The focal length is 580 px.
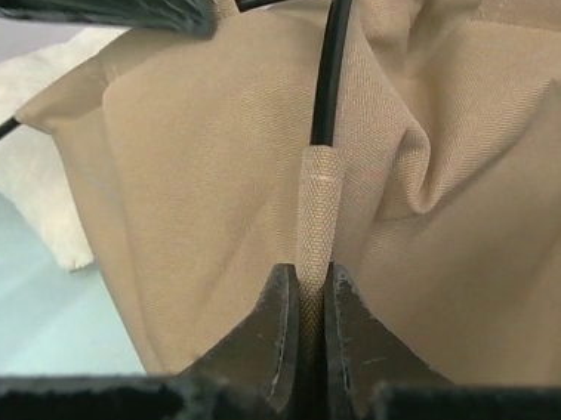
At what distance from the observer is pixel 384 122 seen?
16.4 cm

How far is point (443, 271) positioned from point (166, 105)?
119 mm

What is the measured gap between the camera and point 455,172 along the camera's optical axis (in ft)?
0.608

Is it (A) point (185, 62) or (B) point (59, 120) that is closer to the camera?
(A) point (185, 62)

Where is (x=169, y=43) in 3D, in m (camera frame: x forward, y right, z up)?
(0.230, -0.043, 0.065)

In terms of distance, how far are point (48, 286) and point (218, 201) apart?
1.760ft

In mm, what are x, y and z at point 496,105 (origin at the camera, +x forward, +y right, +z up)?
(190, 73, 35)

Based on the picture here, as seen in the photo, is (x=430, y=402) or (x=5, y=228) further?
(x=5, y=228)

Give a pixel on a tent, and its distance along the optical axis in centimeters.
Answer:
[313, 222], 13.6 centimeters

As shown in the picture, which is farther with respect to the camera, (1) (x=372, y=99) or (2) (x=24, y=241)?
(2) (x=24, y=241)

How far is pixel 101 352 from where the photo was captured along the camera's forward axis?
0.607 meters

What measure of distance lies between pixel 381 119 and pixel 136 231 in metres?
0.102

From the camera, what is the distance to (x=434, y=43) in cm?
20.6

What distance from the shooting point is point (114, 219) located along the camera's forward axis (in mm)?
246

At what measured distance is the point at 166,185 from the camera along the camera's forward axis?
21.4cm

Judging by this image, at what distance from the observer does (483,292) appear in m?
0.209

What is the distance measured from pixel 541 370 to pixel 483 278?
5.0 cm

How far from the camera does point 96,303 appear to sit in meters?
0.648
